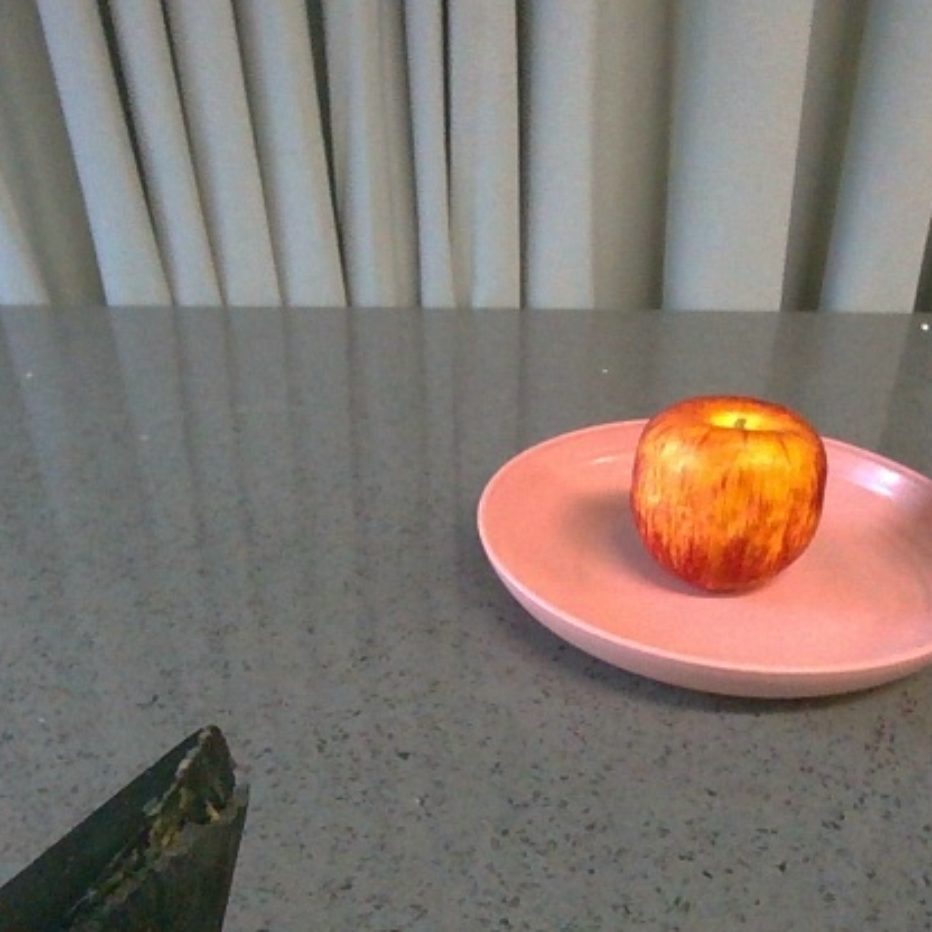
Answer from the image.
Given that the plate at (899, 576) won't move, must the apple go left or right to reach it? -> right
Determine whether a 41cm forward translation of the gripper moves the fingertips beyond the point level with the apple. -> yes
